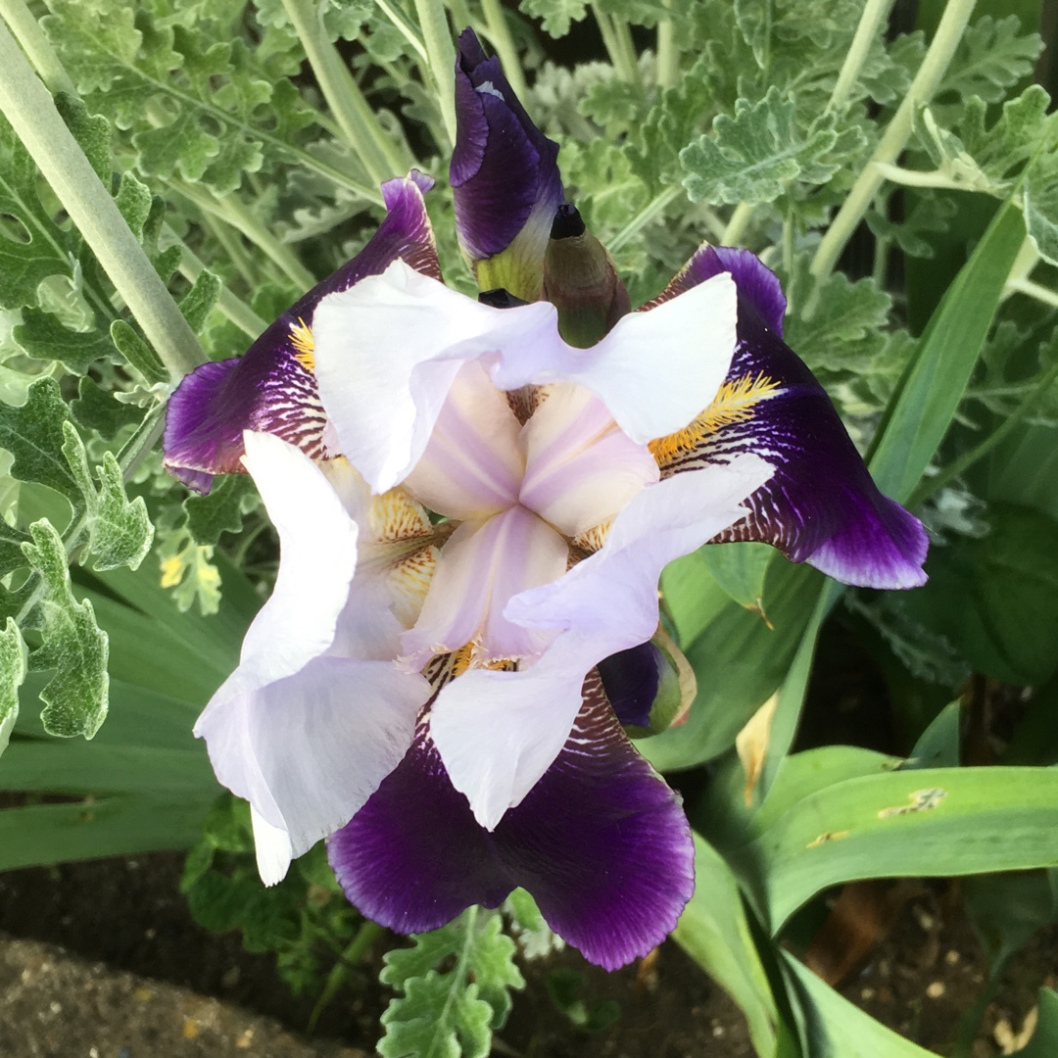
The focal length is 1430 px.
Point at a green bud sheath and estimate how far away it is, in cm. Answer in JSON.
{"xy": [581, 281], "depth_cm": 24.3}
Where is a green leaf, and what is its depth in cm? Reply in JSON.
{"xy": [943, 360], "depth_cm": 27.8}
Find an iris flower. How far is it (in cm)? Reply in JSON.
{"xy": [502, 545], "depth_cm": 25.3}
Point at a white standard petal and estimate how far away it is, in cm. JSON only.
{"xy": [590, 630], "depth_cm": 20.8}
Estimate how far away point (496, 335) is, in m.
0.209
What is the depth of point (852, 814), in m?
0.280
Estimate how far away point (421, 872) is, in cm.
25.5
